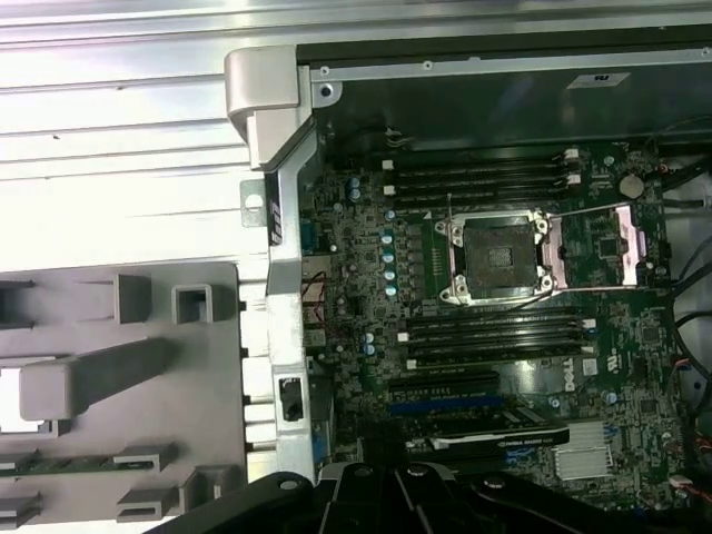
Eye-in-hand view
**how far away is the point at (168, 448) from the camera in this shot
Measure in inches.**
14.0in

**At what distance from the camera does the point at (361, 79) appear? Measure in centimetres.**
21.2cm

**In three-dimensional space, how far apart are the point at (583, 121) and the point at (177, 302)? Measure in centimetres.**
33.0cm

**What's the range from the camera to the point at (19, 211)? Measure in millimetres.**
372mm

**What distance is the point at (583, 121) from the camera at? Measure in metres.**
0.321m

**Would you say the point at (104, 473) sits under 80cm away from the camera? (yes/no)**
yes

